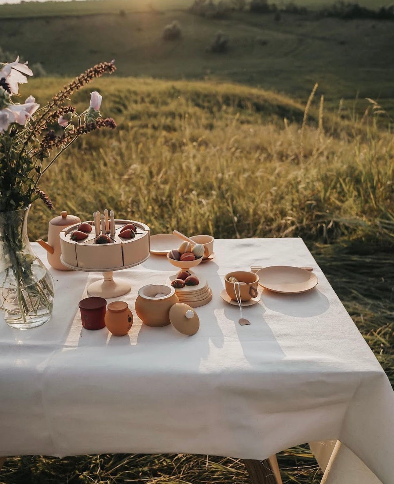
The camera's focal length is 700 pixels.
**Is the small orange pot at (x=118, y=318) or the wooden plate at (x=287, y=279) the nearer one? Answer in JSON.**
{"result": "small orange pot"}

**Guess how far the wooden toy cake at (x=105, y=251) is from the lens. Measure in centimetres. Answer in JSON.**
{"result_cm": 119.9}

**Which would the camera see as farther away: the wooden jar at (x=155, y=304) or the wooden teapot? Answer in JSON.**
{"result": "wooden teapot"}

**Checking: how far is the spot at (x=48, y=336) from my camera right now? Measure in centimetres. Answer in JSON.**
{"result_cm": 116.5}

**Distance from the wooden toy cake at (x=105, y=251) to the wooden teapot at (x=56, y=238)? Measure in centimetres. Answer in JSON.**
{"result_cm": 20.3}

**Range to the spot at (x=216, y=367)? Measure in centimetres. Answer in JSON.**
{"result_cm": 107.9}

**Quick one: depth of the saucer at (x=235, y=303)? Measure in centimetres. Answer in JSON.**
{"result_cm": 125.0}

